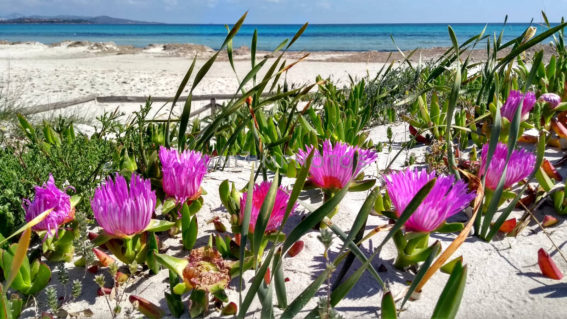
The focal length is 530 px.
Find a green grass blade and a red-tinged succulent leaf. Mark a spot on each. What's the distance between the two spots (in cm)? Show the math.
Green grass blade: at (511, 148), depth ≈ 48.6 cm
Red-tinged succulent leaf: at (147, 307), depth ≈ 46.0 cm
Gap in the image plane ≈ 35.7 cm
Depth gap = 48.6 - 46.0 = 2.6 cm
Straight-line distance = sqrt(gap in the image plane^2 + depth gap^2) = sqrt(35.7^2 + 2.6^2) = 35.8 cm
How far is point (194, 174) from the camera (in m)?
0.53
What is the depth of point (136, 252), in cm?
52.4
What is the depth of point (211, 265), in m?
0.48
